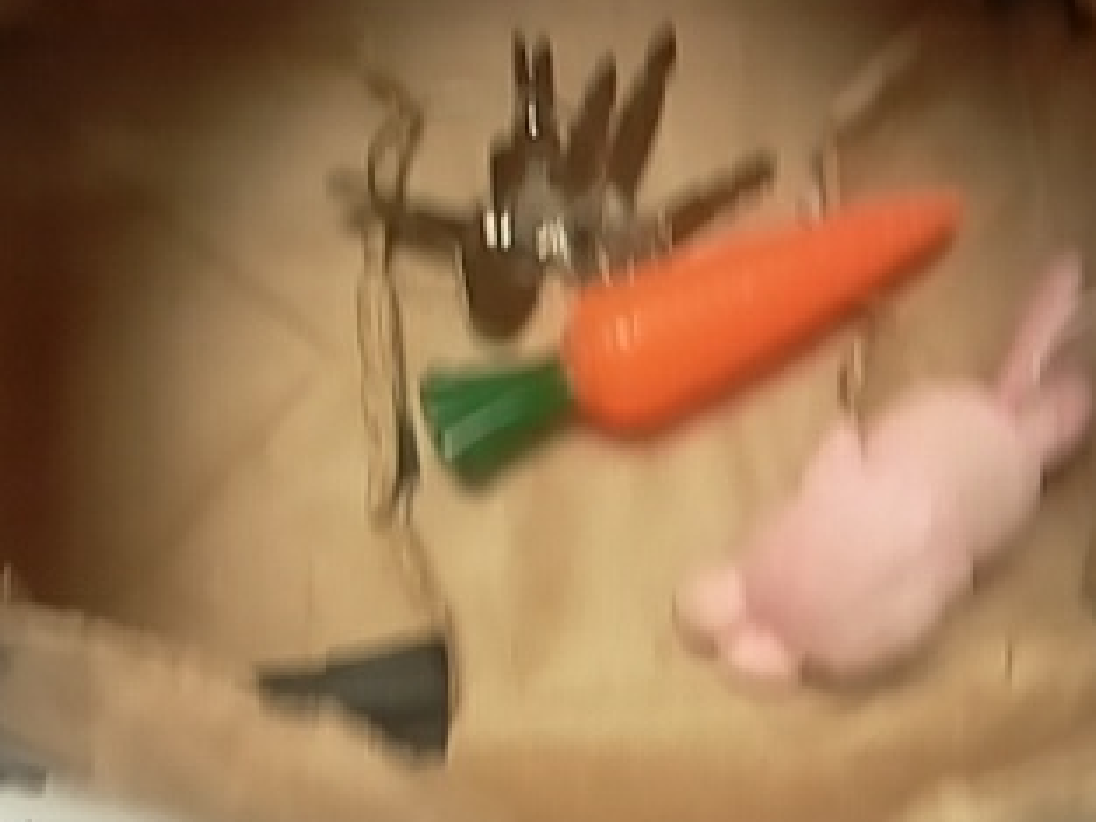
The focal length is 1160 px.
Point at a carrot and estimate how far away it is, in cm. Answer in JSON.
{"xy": [663, 341], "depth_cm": 24.1}
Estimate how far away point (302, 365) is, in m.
0.252
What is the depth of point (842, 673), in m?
0.239
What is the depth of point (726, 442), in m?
0.259
